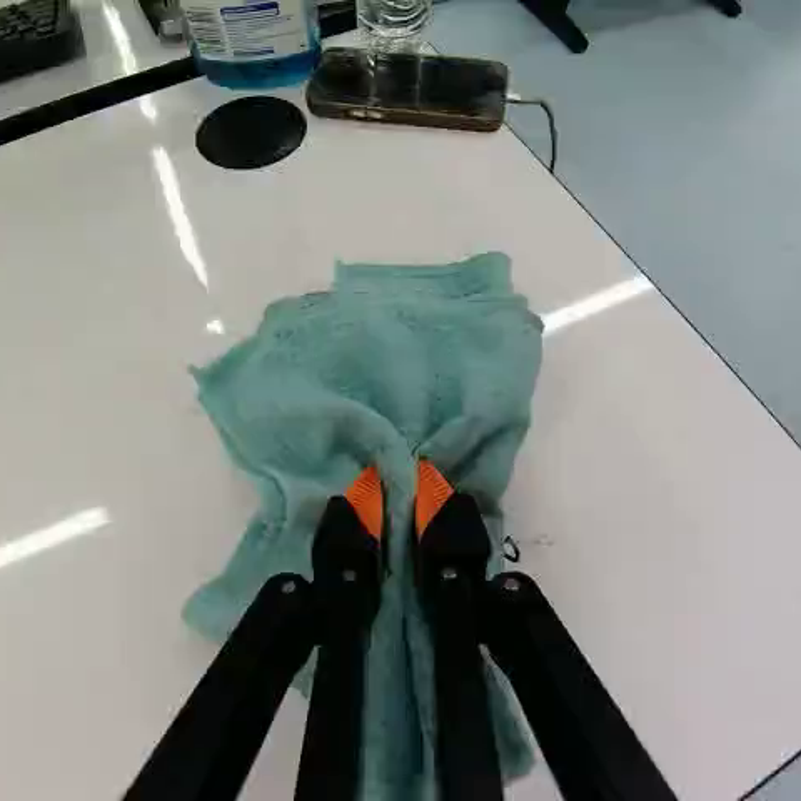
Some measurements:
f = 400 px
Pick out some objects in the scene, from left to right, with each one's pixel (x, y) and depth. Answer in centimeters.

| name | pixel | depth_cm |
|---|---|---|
| clear plastic bottle | [236, 44] | 31.1 |
| black smartphone | [352, 84] | 32.8 |

